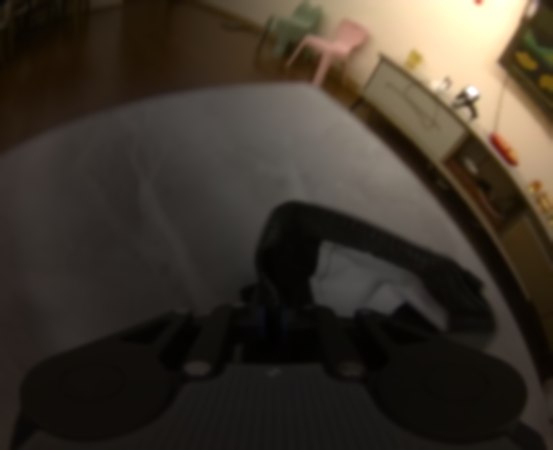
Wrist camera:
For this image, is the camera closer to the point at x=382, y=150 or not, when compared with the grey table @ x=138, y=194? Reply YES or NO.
NO
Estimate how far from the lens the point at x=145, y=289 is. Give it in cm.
around 15.6 centimeters
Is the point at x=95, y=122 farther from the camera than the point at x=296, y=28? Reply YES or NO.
NO
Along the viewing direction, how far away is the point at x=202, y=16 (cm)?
around 196.9 centimeters
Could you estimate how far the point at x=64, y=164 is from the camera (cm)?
around 19.0 centimeters
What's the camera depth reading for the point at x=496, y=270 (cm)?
around 100.4 centimeters
